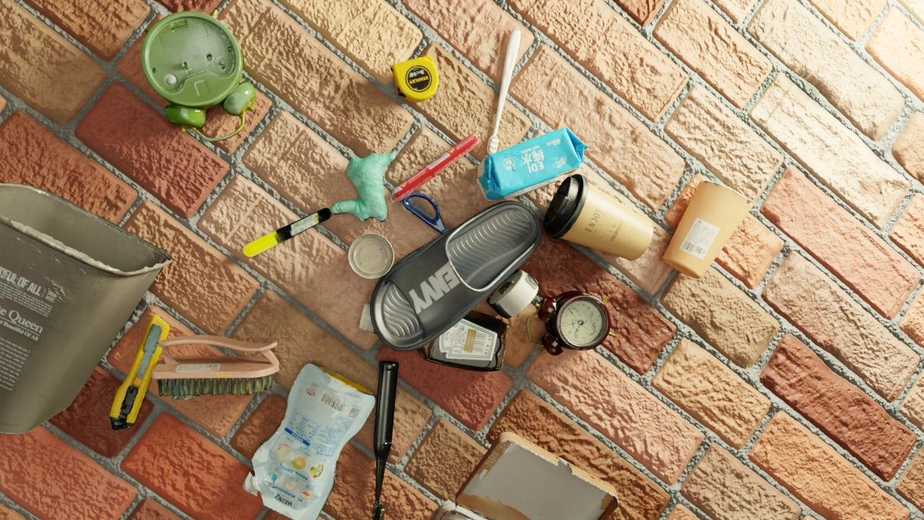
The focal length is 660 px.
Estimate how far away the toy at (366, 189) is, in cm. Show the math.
Edges: (363, 157), (363, 221)
Real size across the line of sight ~ 8.4 cm
Size in the image = 221 - 157 = 64 px
Depth = focal length * real size / size in the image = 660 * 8.4 / 64 = 86.6 cm
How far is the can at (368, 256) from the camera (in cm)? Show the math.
Edges: (347, 256), (394, 256)
Real size across the line of sight ~ 5.8 cm
Size in the image = 394 - 347 = 47 px
Depth = focal length * real size / size in the image = 660 * 5.8 / 47 = 81.4 cm
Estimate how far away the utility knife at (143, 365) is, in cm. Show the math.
Edges: (159, 316), (117, 429)
Real size across the line of sight ~ 15.2 cm
Size in the image = sqrt((159 - 117)**2 + (429 - 316)**2) = 121 px
Depth = focal length * real size / size in the image = 660 * 15.2 / 121 = 82.9 cm
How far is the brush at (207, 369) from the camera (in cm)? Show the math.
Edges: (152, 371), (279, 362)
Real size across the line of sight ~ 15.9 cm
Size in the image = sqrt((279 - 152)**2 + (371 - 362)**2) = 127 px
Depth = focal length * real size / size in the image = 660 * 15.9 / 127 = 82.6 cm
